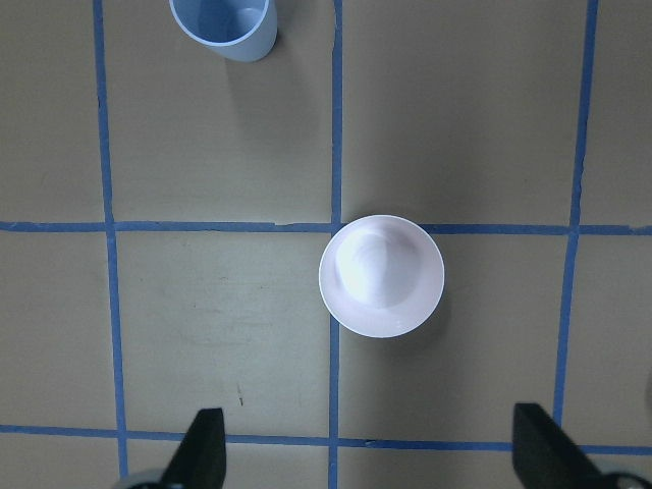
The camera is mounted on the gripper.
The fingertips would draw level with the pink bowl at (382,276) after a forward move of 13.0 in.
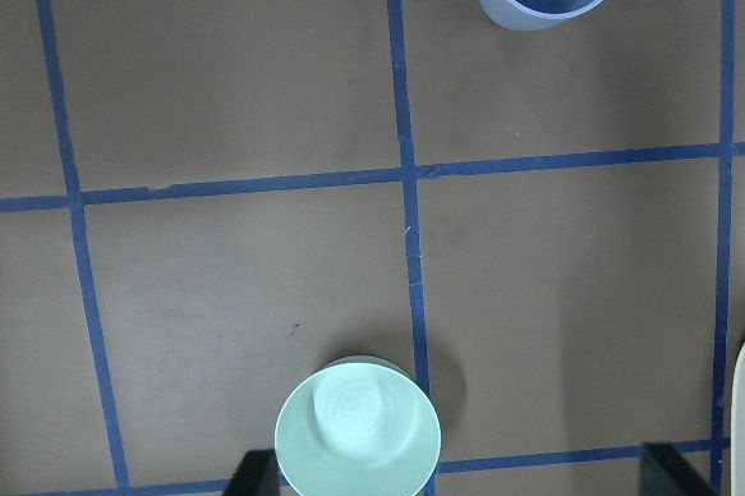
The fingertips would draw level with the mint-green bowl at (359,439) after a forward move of 11.8 in.
